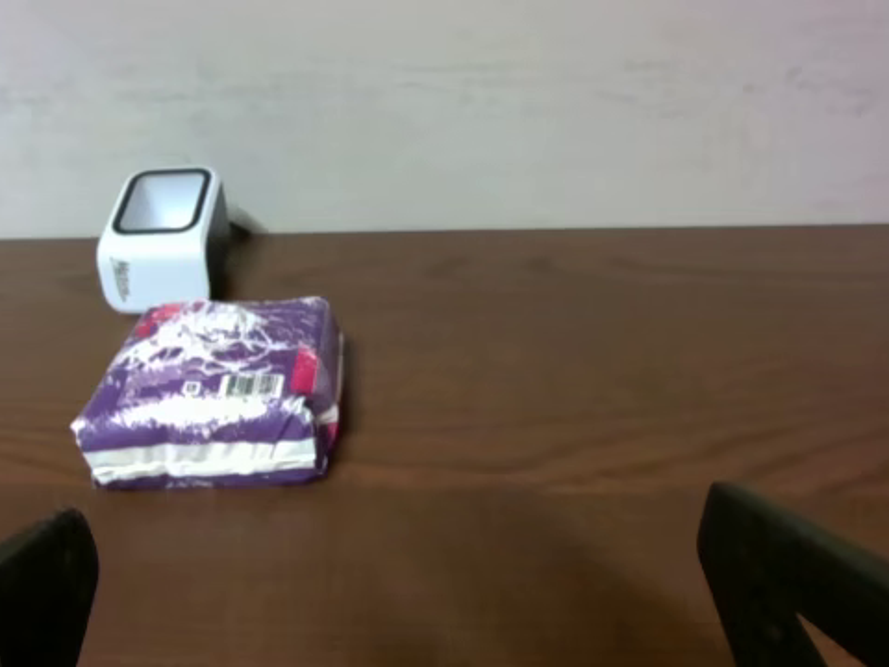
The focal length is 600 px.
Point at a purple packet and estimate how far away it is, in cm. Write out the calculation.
Position in the image: (212, 408)
Edges: (92, 398), (338, 389)
Size in pixels = sqrt((338 - 92)^2 + (398 - 389)^2) = 246 px
True size ≈ 13.0 cm
Distance from the camera = focal length * true size / size in pixels = 600 * 13.0 / 246 = 31.7 cm
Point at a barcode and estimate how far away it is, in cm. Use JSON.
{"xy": [262, 382], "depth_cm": 31.2}
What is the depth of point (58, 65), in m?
0.552
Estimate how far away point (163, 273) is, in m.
0.475
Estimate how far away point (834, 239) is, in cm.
55.4
